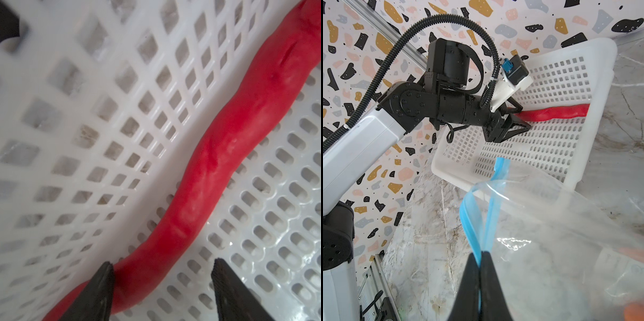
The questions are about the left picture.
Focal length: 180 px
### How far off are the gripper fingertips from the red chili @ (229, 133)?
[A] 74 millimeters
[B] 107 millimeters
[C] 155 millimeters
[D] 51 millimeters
[A] 74 millimeters

